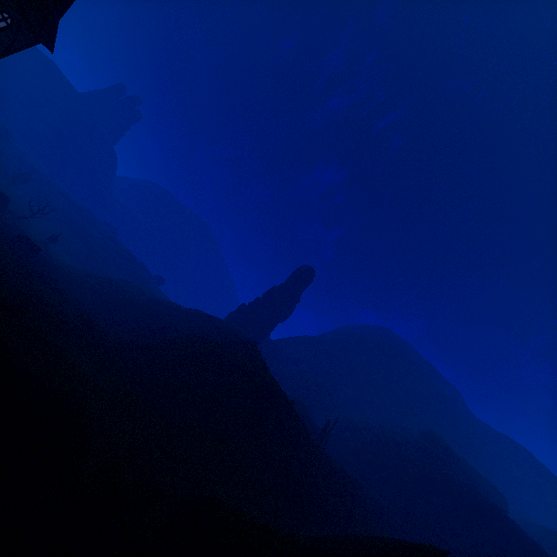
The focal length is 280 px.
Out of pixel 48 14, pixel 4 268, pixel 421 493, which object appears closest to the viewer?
pixel 48 14

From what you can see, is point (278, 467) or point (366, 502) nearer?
point (278, 467)

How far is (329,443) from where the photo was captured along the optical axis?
175 ft

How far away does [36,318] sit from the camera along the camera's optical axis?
22.1 m

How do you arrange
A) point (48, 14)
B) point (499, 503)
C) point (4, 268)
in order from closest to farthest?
1. point (48, 14)
2. point (4, 268)
3. point (499, 503)

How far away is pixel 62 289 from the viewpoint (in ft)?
126

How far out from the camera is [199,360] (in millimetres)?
33625

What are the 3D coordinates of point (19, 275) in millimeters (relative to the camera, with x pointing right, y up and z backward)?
(-26394, 311, -28391)

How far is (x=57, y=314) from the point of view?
27.3 meters

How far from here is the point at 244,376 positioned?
32.6 metres

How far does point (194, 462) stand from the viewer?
22625 mm

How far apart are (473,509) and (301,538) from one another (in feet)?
131

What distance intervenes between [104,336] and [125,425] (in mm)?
19390

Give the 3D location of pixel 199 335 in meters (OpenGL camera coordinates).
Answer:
(-12.55, -9.08, -44.38)

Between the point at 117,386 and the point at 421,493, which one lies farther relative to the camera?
the point at 421,493

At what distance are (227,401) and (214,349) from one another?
9886mm

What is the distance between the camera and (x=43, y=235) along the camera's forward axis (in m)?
63.3

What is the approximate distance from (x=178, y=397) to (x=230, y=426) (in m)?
6.02

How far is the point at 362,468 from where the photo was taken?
46312mm

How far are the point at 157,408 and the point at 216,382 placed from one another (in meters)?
6.58

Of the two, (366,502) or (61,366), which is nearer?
(61,366)

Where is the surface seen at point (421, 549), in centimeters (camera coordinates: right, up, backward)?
(859, -1626, -1670)

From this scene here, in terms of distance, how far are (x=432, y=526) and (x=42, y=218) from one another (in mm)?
98548
